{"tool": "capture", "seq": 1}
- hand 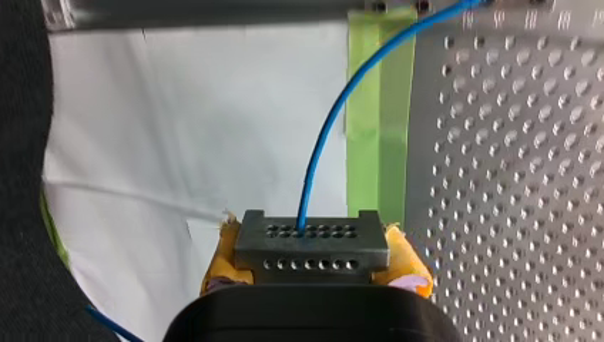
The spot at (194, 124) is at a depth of 40.8 cm.
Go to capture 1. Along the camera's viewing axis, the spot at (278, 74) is 35.9 cm out.
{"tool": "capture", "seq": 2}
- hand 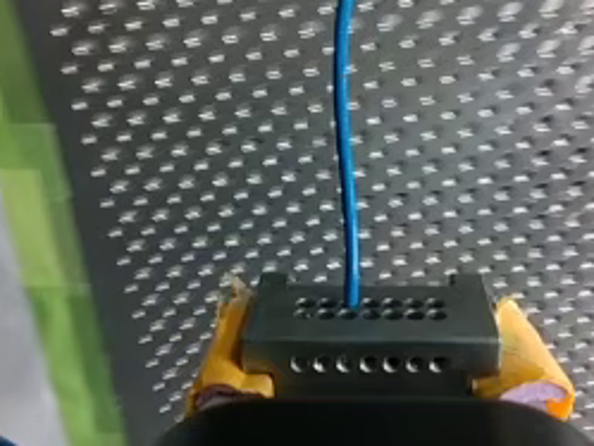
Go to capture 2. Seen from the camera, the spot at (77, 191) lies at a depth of 43.2 cm.
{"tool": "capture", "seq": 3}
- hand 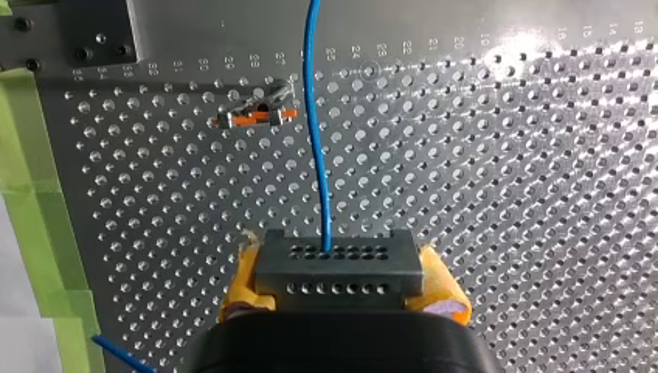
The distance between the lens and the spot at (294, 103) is 37.7 cm.
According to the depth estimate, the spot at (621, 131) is 38.7 cm from the camera.
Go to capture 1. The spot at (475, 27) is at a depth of 29.8 cm.
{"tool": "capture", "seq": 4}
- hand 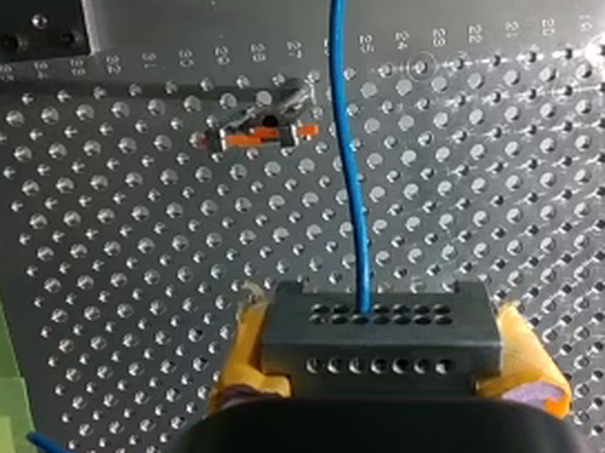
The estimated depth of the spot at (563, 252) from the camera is 39.2 cm.
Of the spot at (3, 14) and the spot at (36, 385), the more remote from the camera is the spot at (36, 385).
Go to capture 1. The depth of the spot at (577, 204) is 32.4 cm.
